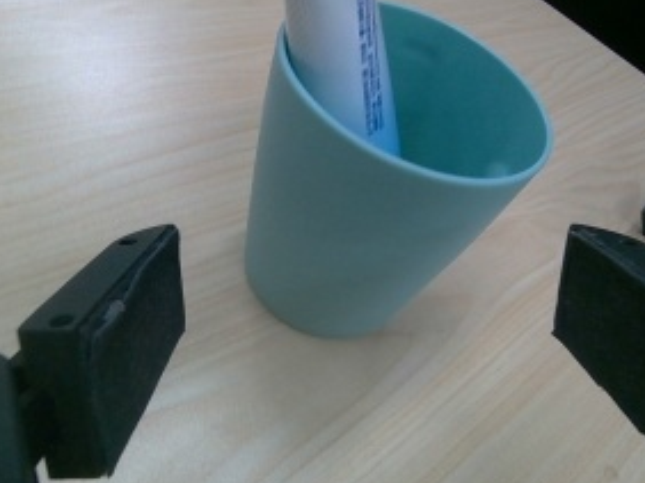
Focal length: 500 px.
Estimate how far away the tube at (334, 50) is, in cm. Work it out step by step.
Physical size: about 2.5 cm
Endpoints: (289, 57), (384, 43)
Size in the image = sqrt((384 - 289)^2 + (57 - 43)^2) = 96 px
Distance = focal length * physical size / size in the image = 500 * 2.5 / 96 = 13.0 cm
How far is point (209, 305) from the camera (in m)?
0.19
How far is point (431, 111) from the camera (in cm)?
19.4
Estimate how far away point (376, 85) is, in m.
0.13
